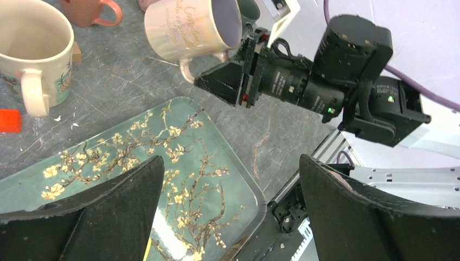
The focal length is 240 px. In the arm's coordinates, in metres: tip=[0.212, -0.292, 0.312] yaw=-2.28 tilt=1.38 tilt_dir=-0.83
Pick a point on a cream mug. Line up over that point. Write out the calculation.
Cream mug: pixel (32, 38)
Where the gripper would land: (140, 214)
Error right in the picture ≈ -0.191 m
Error up in the picture ≈ 0.210 m
Picture right, in the arm's axes = (cos(yaw), sin(yaw)) = (cos(-2.28), sin(-2.28)) = (-0.651, -0.759)
Picture up, in the arm's axes = (-sin(yaw), cos(yaw)) = (0.759, -0.651)
Move = error right · picture right + error up · picture up = -0.191 · (-0.651, -0.759) + 0.210 · (0.759, -0.651) = (0.284, 0.008) m
Goal = tip + move = (0.212, -0.292) + (0.284, 0.008) = (0.496, -0.284) m
Length of the move = √(0.284² + 0.008²) = 0.284 m
Lined up before the move (within 0.02 m)? 0.284 ≥ 0.02, so no
